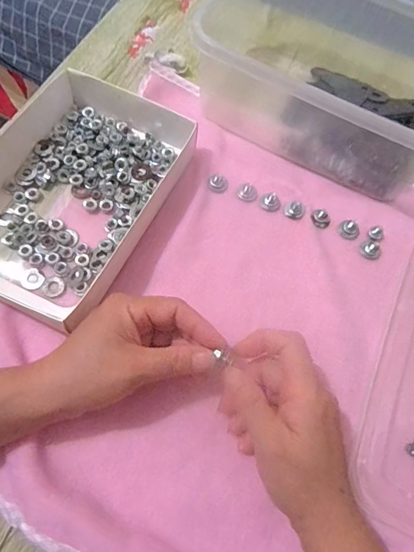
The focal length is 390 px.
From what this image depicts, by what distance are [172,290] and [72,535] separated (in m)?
0.17

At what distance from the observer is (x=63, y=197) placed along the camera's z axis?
34.4 centimetres

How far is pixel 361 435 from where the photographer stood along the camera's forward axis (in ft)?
0.91

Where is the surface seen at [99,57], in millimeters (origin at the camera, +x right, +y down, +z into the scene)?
(-116, -235, 417)

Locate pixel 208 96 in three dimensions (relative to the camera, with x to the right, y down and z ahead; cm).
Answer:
(0.1, -18.4, 39.7)

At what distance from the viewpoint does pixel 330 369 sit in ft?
0.98

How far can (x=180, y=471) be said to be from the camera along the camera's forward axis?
10.40 inches

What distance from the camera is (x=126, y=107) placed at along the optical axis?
14.35 inches

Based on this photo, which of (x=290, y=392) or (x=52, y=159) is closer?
(x=290, y=392)

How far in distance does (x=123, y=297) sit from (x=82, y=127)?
199mm

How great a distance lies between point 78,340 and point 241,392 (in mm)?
107

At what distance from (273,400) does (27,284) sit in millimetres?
210

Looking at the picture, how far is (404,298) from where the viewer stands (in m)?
0.32

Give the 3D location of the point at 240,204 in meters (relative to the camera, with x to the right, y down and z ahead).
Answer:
(0.031, -0.065, 0.351)

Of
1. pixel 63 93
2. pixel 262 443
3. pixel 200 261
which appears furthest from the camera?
pixel 63 93

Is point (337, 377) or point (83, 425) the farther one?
point (337, 377)

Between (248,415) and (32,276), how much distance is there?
202mm

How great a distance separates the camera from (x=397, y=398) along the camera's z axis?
0.955ft

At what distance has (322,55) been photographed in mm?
447

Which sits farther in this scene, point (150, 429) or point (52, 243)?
point (52, 243)

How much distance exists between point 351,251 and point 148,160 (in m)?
0.20

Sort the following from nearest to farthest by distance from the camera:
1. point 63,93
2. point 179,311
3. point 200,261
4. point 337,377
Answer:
1. point 179,311
2. point 337,377
3. point 200,261
4. point 63,93

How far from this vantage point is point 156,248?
0.32 m
